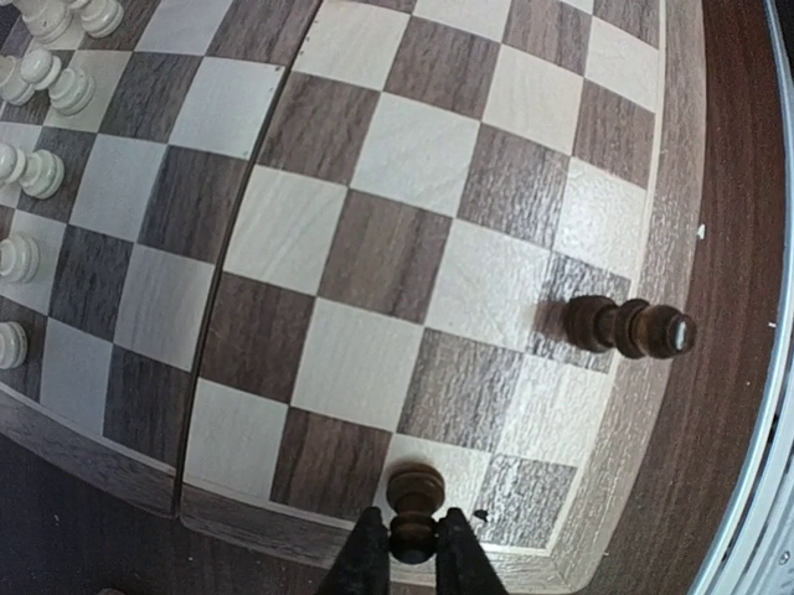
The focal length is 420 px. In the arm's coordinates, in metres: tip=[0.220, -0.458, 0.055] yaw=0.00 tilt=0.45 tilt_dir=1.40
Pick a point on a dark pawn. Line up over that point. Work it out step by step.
Dark pawn: pixel (412, 487)
Where the gripper would land: (412, 525)
Error right in the image ~ 0.001 m
Error up in the image ~ 0.006 m
Image right, in the arm's axes = (cos(yaw), sin(yaw)) = (cos(0.00), sin(0.00)) = (1.000, 0.000)
Image up, in the arm's axes = (-sin(yaw), cos(yaw)) = (0.000, 1.000)
Move = error right * image right + error up * image up = 0.001 * (1.000, 0.000) + 0.006 * (0.000, 1.000) = (0.001, 0.006) m
Goal = tip + move = (0.220, -0.458) + (0.001, 0.006) = (0.221, -0.452) m
Distance to move = sqrt(0.001**2 + 0.006**2) = 0.006 m
Lined up to begin with (within 0.02 m)? 0.006 < 0.02, so yes
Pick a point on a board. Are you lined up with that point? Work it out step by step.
Board: pixel (410, 163)
Where the gripper would land: (412, 525)
Error right in the image ~ 0.000 m
Error up in the image ~ 0.093 m
Image right, in the arm's axes = (cos(yaw), sin(yaw)) = (cos(0.00), sin(0.00)) = (1.000, 0.000)
Image up, in the arm's axes = (-sin(yaw), cos(yaw)) = (0.000, 1.000)
Move = error right * image right + error up * image up = 0.000 * (1.000, 0.000) + 0.093 * (0.000, 1.000) = (0.000, 0.093) m
Goal = tip + move = (0.220, -0.458) + (0.000, 0.093) = (0.220, -0.365) m
Distance to move = sqrt(0.000**2 + 0.093**2) = 0.093 m
Lined up (within 0.02 m)? 0.093 >= 0.02, so no
